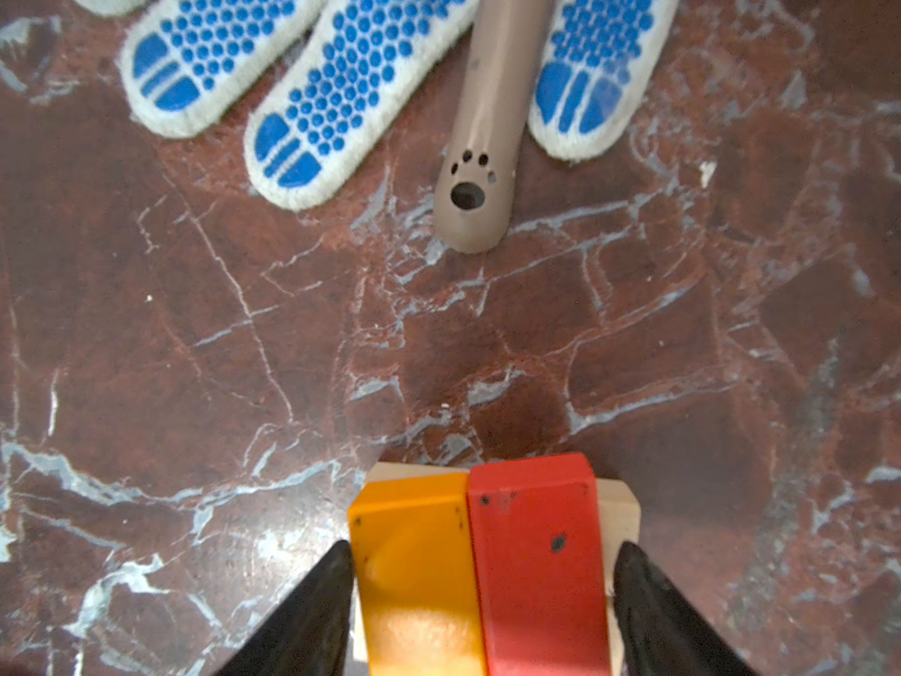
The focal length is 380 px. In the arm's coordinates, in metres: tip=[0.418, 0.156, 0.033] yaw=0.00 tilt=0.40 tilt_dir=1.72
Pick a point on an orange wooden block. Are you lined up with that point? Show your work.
Orange wooden block: pixel (415, 562)
Going straight down, the gripper lands at: (475, 559)
Offset right in the picture ≈ -0.014 m
Offset up in the picture ≈ 0.004 m
Picture right, in the arm's axes = (cos(yaw), sin(yaw)) = (cos(0.00), sin(0.00)) = (1.000, 0.000)
Picture up, in the arm's axes = (-sin(yaw), cos(yaw)) = (0.000, 1.000)
Move = offset right × picture right + offset up × picture up = -0.014 × (1.000, 0.000) + 0.004 × (0.000, 1.000) = (-0.014, 0.004) m
Goal = tip + move = (0.418, 0.156) + (-0.014, 0.004) = (0.404, 0.160) m
Distance to move = √((-0.014)² + 0.004²) = 0.015 m
Lined up (within 0.02 m)? 0.015 < 0.02, so yes
